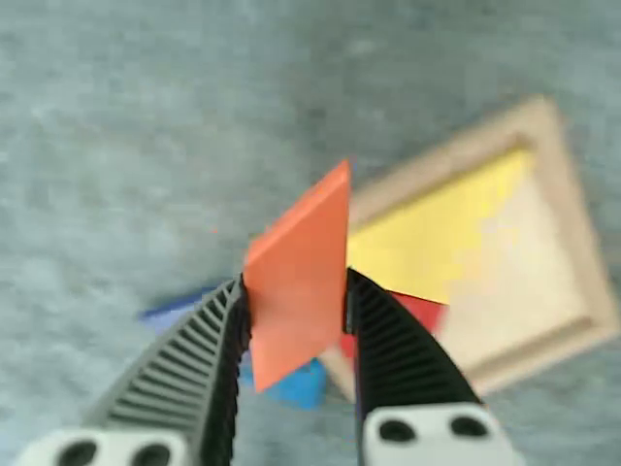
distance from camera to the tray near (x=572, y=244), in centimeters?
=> 18 cm
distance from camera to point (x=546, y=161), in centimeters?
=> 16 cm
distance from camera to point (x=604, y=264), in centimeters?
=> 19 cm
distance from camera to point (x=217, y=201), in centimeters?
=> 17 cm
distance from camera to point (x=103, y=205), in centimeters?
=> 17 cm
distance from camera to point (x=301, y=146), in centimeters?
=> 16 cm
